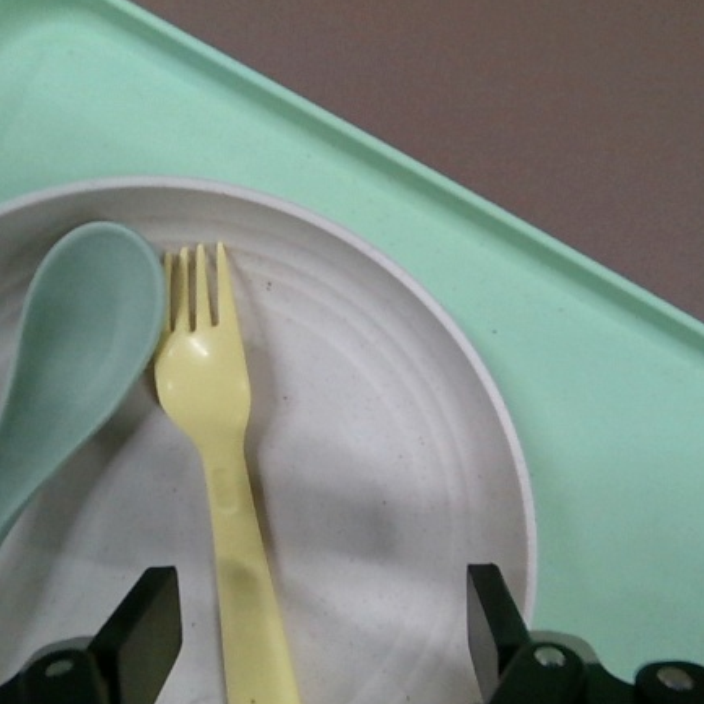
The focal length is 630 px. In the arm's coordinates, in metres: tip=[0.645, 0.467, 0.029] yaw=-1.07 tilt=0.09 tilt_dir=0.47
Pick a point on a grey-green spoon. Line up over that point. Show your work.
Grey-green spoon: at (51, 391)
Where the gripper would land: (327, 558)
Gap right in the picture ≈ -0.071 m
Gap up in the picture ≈ 0.053 m
Picture right, in the arm's axes = (cos(yaw), sin(yaw)) = (cos(-1.07), sin(-1.07)) = (0.480, -0.877)
Picture up, in the arm's axes = (-sin(yaw), cos(yaw)) = (0.877, 0.480)
Move = gap right · picture right + gap up · picture up = -0.071 · (0.480, -0.877) + 0.053 · (0.877, 0.480) = (0.012, 0.088) m
Goal = tip + move = (0.645, 0.467) + (0.012, 0.088) = (0.657, 0.555) m
Length of the move = √(0.012² + 0.088²) = 0.089 m
Lined up to begin with (within 0.02 m)? 0.089 ≥ 0.02, so no
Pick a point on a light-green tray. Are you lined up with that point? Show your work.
Light-green tray: at (652, 457)
Where the gripper would land: (327, 558)
Gap right in the picture ≈ 0.100 m
Gap up in the picture ≈ 0.029 m
Picture right, in the arm's axes = (cos(yaw), sin(yaw)) = (cos(-1.07), sin(-1.07)) = (0.480, -0.877)
Picture up, in the arm's axes = (-sin(yaw), cos(yaw)) = (0.877, 0.480)
Move = gap right · picture right + gap up · picture up = 0.100 · (0.480, -0.877) + 0.029 · (0.877, 0.480) = (0.073, -0.074) m
Goal = tip + move = (0.645, 0.467) + (0.073, -0.074) = (0.718, 0.393) m
Length of the move = √(0.073² + (-0.074)²) = 0.104 m
Lined up (within 0.02 m)? 0.104 ≥ 0.02, so no
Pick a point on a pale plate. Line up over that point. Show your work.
Pale plate: at (378, 457)
Where the gripper would land: (327, 558)
Gap right in the picture ≈ 0.015 m
Gap up in the picture ≈ 0.030 m
Picture right, in the arm's axes = (cos(yaw), sin(yaw)) = (cos(-1.07), sin(-1.07)) = (0.480, -0.877)
Picture up, in the arm's axes = (-sin(yaw), cos(yaw)) = (0.877, 0.480)
Move = gap right · picture right + gap up · picture up = 0.015 · (0.480, -0.877) + 0.030 · (0.877, 0.480) = (0.034, 0.001) m
Goal = tip + move = (0.645, 0.467) + (0.034, 0.001) = (0.679, 0.468) m
Length of the move = √(0.034² + 0.001²) = 0.034 m
Lined up to begin with (within 0.02 m)? 0.034 ≥ 0.02, so no
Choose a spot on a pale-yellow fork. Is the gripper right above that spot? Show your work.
Pale-yellow fork: at (225, 457)
Where the gripper would land: (327, 558)
Gap right in the picture ≈ -0.027 m
Gap up in the picture ≈ 0.033 m
Picture right, in the arm's axes = (cos(yaw), sin(yaw)) = (cos(-1.07), sin(-1.07)) = (0.480, -0.877)
Picture up, in the arm's axes = (-sin(yaw), cos(yaw)) = (0.877, 0.480)
Move = gap right · picture right + gap up · picture up = -0.027 · (0.480, -0.877) + 0.033 · (0.877, 0.480) = (0.016, 0.040) m
Goal = tip + move = (0.645, 0.467) + (0.016, 0.040) = (0.661, 0.507) m
Length of the move = √(0.016² + 0.040²) = 0.043 m
Lined up (within 0.02 m)? 0.043 ≥ 0.02, so no
